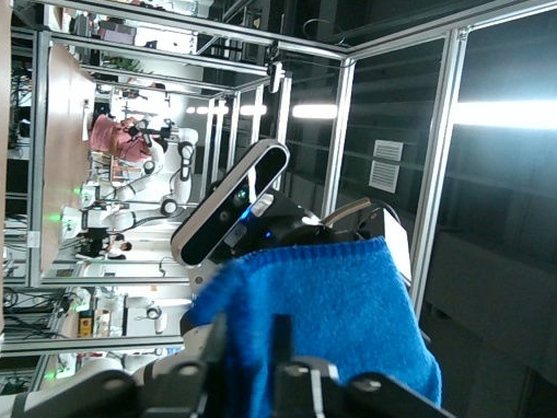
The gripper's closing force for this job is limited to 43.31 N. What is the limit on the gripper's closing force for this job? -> The gripper's closing force is limited to 43.31 N.
What distance is there between the towel @ (332, 301) and pixel (252, 167)? In millimetres, please. No need to be exact. -> 165 mm
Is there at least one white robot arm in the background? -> Yes, white robot arms can be seen in the background.
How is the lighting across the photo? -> Bright on the left, dark on the right
I'm trying to figure out if pixel (32, 253) or pixel (311, 267) is closer to the camera. Which? -> pixel (311, 267)
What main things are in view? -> Blue cloth, camera device, robot arms, metal frames, tables, gripper
